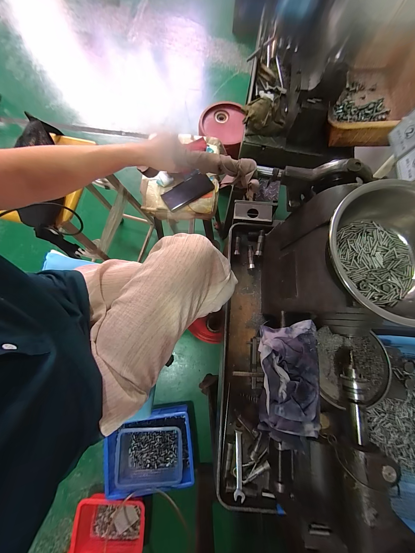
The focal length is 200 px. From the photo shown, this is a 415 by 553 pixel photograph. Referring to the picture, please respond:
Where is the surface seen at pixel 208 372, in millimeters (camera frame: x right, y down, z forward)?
(5, 547, 1112)

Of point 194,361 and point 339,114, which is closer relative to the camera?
point 339,114

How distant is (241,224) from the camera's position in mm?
579

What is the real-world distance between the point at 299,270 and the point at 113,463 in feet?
4.104

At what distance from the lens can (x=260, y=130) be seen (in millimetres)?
630

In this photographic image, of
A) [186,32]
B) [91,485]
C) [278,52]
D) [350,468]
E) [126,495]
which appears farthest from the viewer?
[186,32]

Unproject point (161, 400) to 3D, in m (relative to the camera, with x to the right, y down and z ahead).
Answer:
(-0.254, 0.684, 1.082)

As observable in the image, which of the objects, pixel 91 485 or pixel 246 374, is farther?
pixel 91 485

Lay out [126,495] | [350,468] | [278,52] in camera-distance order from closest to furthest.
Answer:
[350,468], [278,52], [126,495]

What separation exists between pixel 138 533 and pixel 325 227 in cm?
150.5

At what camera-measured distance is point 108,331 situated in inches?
13.24

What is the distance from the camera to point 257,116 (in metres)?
0.617

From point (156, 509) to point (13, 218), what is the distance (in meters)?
1.582

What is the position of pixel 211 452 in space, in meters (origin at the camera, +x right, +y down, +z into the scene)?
(0.021, 0.881, 0.985)

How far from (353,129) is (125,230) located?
1229 mm

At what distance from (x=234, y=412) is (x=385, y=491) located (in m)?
0.288

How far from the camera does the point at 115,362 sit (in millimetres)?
325

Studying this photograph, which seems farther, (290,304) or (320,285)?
(290,304)

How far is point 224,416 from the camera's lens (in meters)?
0.488

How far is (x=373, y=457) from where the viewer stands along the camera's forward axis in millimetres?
265

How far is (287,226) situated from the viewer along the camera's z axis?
1.446 feet

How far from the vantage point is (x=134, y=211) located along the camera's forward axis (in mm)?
1251

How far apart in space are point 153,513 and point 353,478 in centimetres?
139.0
